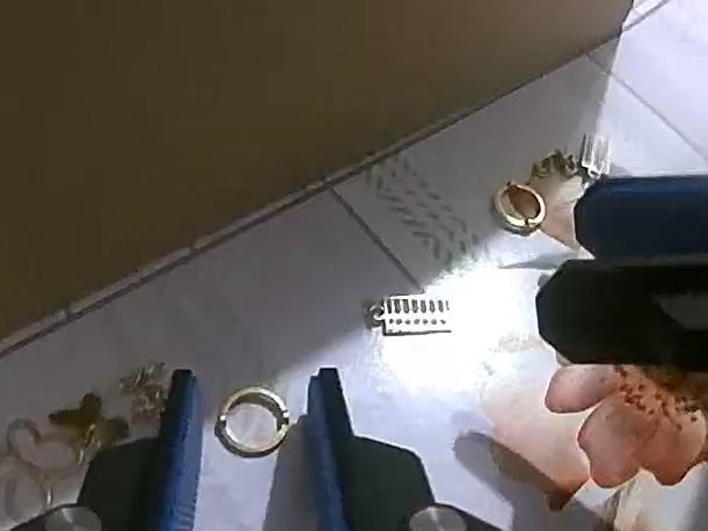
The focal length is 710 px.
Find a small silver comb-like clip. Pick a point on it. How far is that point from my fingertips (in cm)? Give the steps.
Where the fingertips would meet: pixel (255, 405), depth ≈ 13.1 cm
Small silver comb-like clip: pixel (411, 311), depth ≈ 14.5 cm
Forward = object depth - fingertip depth = 14.5 - 13.1 = 1.4 cm
Right of the fingertips ≈ 3.2 cm
Down from the fingertips ≈ -1.6 cm
Straight-line distance = √(forward² + right² + down²) = √(1.4² + 3.2² + (-1.6)²) = 3.8 cm
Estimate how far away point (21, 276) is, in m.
0.127
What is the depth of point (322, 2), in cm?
11.7
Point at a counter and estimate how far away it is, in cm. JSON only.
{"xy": [44, 339], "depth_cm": 14.0}
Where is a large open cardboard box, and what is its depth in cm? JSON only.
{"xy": [19, 2], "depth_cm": 8.4}
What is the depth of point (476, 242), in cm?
15.5
